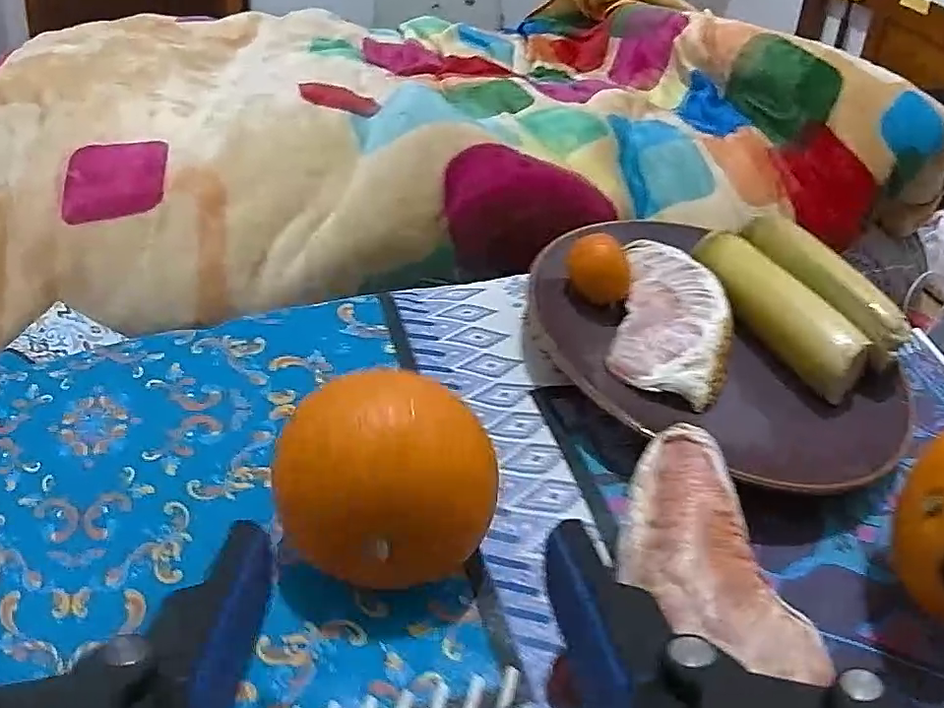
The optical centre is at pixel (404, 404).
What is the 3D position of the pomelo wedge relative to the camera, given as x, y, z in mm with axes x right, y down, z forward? (109, -18, 233)
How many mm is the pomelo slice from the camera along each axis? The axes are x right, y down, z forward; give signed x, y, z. (85, 51, 148)
